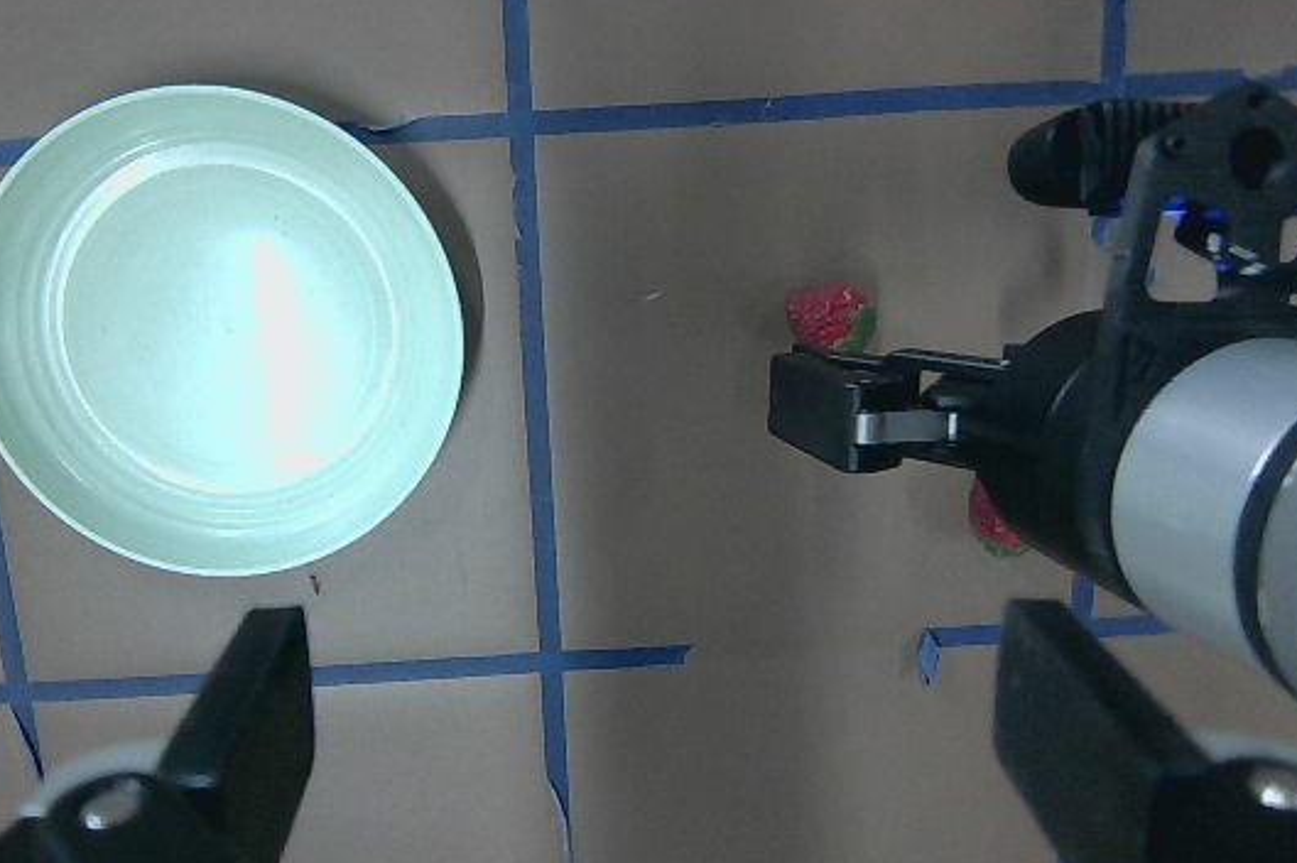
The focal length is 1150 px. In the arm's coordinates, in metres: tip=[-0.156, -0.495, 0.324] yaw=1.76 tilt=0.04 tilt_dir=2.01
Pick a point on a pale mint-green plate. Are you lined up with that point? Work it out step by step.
Pale mint-green plate: pixel (214, 317)
Where the gripper would land: (586, 297)
Error right in the picture ≈ -0.153 m
Error up in the picture ≈ -0.004 m
Picture right, in the arm's axes = (cos(yaw), sin(yaw)) = (cos(1.76), sin(1.76)) = (-0.188, 0.982)
Picture up, in the arm's axes = (-sin(yaw), cos(yaw)) = (-0.982, -0.188)
Move = error right · picture right + error up · picture up = -0.153 · (-0.188, 0.982) + (-0.004) · (-0.982, -0.188) = (0.033, -0.149) m
New position = tip + move = (-0.156, -0.495) + (0.033, -0.149) = (-0.123, -0.644) m
Distance to move = √(0.033² + (-0.149)²) = 0.153 m
Lined up (within 0.02 m)? 0.153 ≥ 0.02, so no
